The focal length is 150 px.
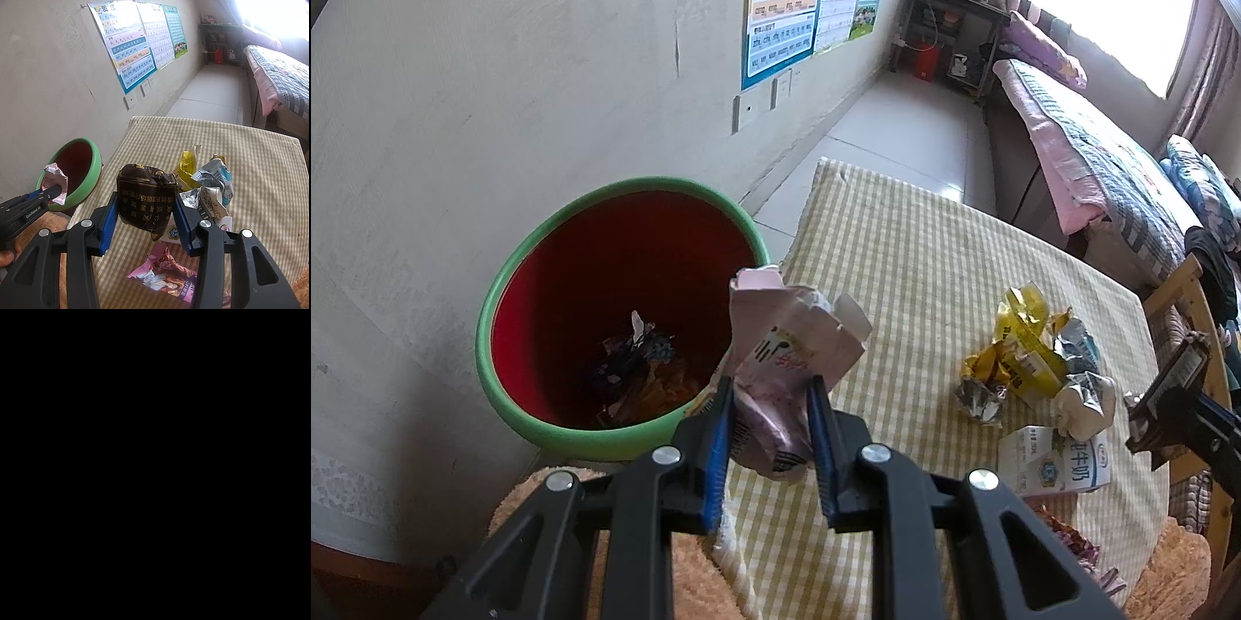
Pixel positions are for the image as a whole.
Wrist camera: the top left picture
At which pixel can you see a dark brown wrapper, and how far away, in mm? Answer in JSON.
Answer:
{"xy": [147, 197], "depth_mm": 100}

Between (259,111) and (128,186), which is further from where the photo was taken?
(259,111)

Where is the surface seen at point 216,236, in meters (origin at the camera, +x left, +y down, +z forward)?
(-0.033, 0.042, 0.063)

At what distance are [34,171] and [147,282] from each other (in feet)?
1.811

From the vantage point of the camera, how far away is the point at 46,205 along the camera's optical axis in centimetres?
13.8

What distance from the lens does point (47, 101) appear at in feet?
1.354

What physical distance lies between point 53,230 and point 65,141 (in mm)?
419

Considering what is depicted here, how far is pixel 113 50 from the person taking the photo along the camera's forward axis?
59.1 centimetres

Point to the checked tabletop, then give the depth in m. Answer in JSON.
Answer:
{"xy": [251, 154], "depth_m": 0.293}

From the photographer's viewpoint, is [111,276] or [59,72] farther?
[59,72]

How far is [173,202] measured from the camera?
104mm

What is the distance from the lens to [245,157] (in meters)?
0.291

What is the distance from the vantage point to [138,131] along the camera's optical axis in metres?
0.425

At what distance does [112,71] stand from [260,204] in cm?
78.8

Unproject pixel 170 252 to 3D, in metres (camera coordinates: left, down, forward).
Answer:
(-0.031, 0.164, 0.206)

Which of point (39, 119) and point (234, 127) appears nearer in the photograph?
point (234, 127)

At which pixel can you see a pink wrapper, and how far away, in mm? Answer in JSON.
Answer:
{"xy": [165, 278], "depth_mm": 143}

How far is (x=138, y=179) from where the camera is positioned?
103mm

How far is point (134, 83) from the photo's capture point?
0.801m

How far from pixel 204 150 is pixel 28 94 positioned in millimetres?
588
